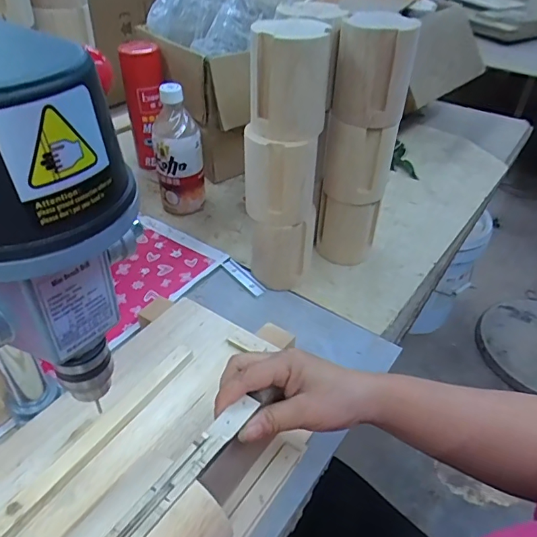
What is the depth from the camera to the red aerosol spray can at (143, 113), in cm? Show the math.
Opposite edges: (135, 39), (154, 170)
Actual span across the line of sight: about 21.7 cm
Span in pixels = sqrt((154 - 135)^2 + (170 - 39)^2) = 132 px
Focal length: about 460 px
Distance from the camera = focal length * actual span / span in pixels = 460 * 21.7 / 132 = 75.6 cm
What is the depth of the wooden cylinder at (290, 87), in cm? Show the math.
Opposite edges: (290, 18), (290, 141)
Actual span across the line of sight: about 12.5 cm
Span in pixels = 141 - 18 = 123 px
Distance from the camera = focal length * actual span / span in pixels = 460 * 12.5 / 123 = 46.7 cm
